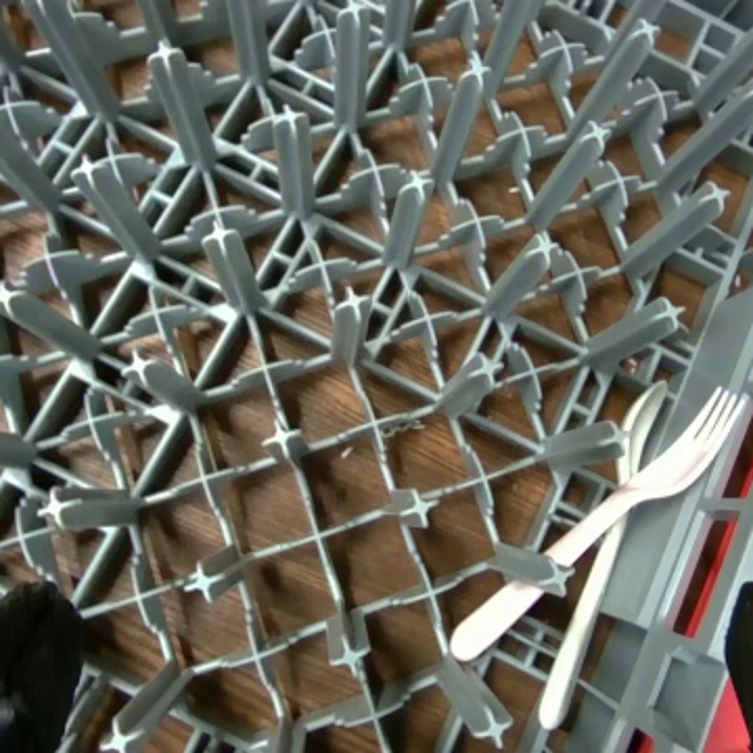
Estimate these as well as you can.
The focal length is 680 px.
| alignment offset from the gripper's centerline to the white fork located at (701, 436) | 12.2 centimetres to the right; 7.1 centimetres down |
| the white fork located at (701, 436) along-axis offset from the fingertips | 16.8 centimetres |
